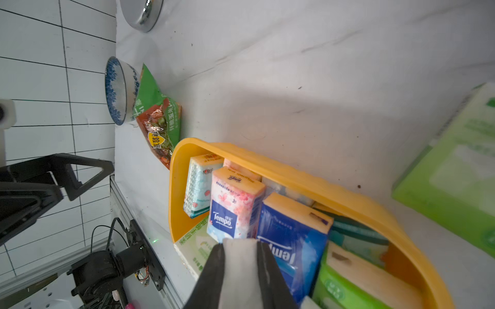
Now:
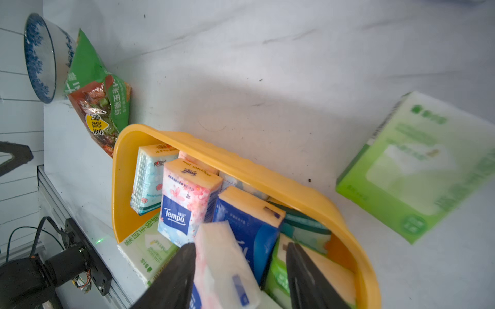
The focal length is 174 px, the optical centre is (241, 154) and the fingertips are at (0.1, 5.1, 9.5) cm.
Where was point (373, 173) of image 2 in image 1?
[439, 177]
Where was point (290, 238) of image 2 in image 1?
[339, 246]
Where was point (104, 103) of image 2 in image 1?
[161, 121]
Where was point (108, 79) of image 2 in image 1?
[165, 102]
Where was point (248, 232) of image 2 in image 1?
[295, 237]
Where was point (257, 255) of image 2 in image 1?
[305, 261]
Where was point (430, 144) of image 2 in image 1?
out of view
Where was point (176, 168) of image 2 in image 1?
[222, 175]
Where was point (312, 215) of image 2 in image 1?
[366, 223]
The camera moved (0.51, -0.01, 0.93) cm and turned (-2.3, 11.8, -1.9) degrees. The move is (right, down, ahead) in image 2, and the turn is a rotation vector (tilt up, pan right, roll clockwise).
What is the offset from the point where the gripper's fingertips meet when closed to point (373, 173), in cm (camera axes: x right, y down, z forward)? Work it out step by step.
In image 1: (439, 177)
Lens distortion: small
Without the rotation = (439, 177) rotated by (2.3, -11.8, 1.9) degrees = (370, 171)
Shift in x = 370 − 373 = -3 px, too small to triangulate
Estimated depth ≈ 11.0 cm
Right of the camera = (x − centre x) × depth / focal length = (373 − 241) × 11.0 / 174 = 8.3 cm
Down from the camera = (y − centre y) × depth / focal length = (173 − 154) × 11.0 / 174 = 1.2 cm
From the fingertips = (right, down, depth) − fingertips = (8.3, 1.2, 11.0) − (0.1, 5.1, 9.5) = (8.2, -3.9, 1.5) cm
Would closing now pinch that exact spot? no
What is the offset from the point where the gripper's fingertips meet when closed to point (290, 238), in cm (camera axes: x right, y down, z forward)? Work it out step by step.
In image 1: (339, 246)
Lens distortion: small
Without the rotation = (339, 246) rotated by (2.3, -11.8, 1.9) degrees = (292, 232)
Shift in y = 232 − 238 = -6 px, too small to triangulate
Estimated depth ≈ 13.1 cm
Right of the camera ≈ 3.7 cm
Down from the camera ≈ 5.9 cm
From the fingertips = (right, down, depth) − fingertips = (3.7, 5.9, 13.1) − (0.1, 5.1, 9.5) = (3.6, 0.8, 3.6) cm
Would closing now pinch that exact spot? no
